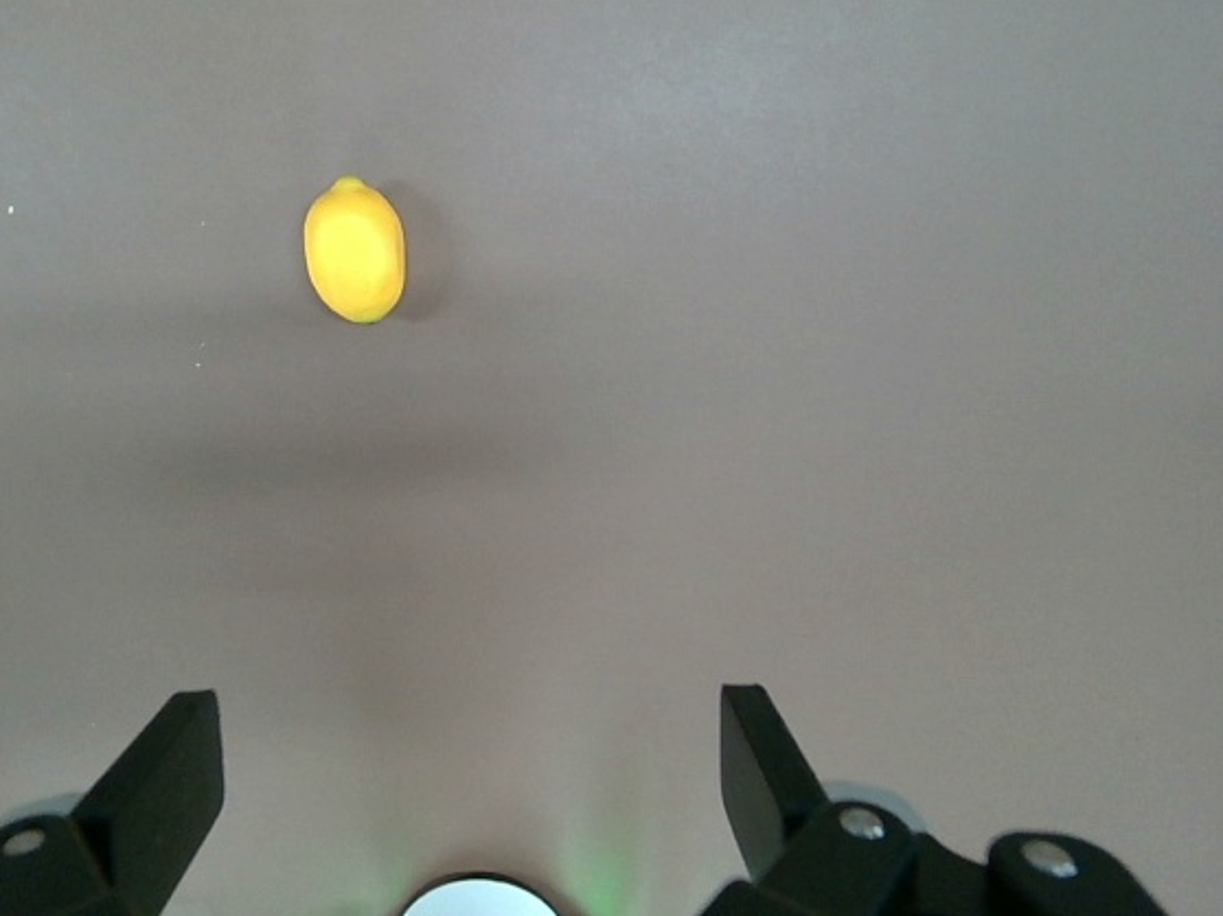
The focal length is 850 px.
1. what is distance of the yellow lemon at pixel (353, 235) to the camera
506 mm
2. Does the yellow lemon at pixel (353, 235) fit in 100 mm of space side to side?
yes
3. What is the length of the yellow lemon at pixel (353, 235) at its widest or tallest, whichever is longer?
87 mm
